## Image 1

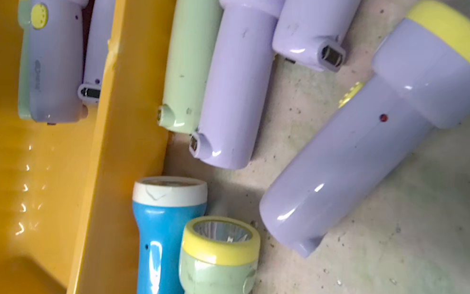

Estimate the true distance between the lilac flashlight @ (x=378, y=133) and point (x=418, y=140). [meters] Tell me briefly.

Looks like 0.017 meters.

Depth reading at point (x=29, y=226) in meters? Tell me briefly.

0.372 meters from the camera.

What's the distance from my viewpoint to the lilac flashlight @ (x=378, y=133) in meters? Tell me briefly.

Roughly 0.136 meters from the viewpoint.

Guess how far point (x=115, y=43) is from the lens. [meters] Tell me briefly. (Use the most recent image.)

Roughly 0.186 meters.

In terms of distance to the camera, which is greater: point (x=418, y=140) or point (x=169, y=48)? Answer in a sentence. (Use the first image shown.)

I'd go with point (x=169, y=48).

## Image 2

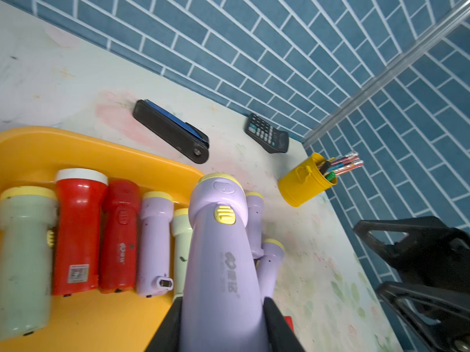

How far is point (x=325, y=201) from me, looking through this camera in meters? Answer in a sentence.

I'd say 0.715 meters.

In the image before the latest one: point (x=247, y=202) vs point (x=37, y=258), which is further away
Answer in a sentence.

Point (x=37, y=258), it's more distant.

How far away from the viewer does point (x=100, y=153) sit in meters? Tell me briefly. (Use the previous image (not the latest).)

0.187 meters, roughly.

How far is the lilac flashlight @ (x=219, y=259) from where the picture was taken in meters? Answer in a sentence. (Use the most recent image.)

The depth is 0.090 meters.

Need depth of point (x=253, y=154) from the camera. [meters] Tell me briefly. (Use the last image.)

0.562 meters or so.

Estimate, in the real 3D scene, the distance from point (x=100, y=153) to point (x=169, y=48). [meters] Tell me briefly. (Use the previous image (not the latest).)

roughly 0.083 meters

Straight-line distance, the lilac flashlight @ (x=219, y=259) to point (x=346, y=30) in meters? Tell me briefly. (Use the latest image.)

Looks like 0.703 meters.

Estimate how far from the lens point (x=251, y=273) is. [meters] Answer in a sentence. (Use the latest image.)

The camera is 0.092 meters from point (x=251, y=273).

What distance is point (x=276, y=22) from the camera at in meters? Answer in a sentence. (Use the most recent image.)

The camera is 0.511 meters from point (x=276, y=22).

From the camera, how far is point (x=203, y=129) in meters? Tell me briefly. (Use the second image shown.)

Somewhere near 0.483 meters.

